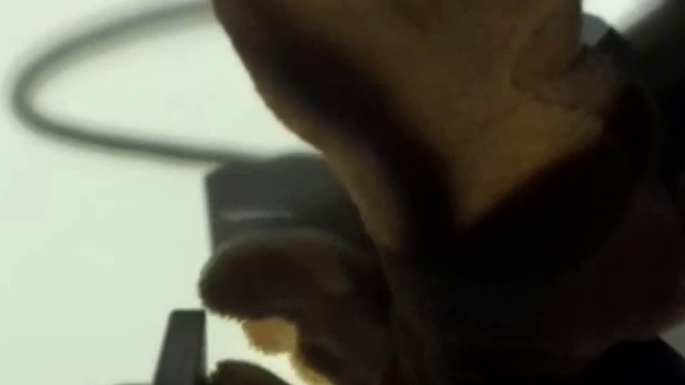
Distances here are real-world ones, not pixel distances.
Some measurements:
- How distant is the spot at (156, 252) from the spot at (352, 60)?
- roughly 0.106 m
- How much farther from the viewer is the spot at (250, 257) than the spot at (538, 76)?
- roughly 0.051 m
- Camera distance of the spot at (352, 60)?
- roughly 0.127 m
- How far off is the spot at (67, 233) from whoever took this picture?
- roughly 0.212 m
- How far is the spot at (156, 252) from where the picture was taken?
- roughly 0.211 m
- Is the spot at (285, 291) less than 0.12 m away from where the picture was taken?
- no
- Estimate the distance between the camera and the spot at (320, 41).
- roughly 0.128 m
